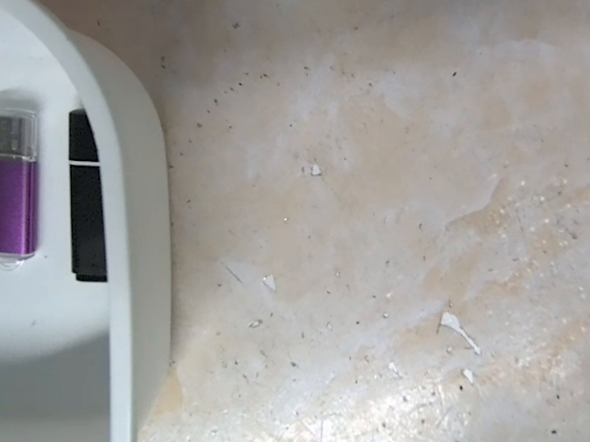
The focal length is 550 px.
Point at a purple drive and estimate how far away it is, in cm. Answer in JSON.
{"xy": [9, 143], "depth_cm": 19.3}
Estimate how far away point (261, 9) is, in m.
0.195
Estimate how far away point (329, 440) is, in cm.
21.7
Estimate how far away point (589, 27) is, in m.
0.198
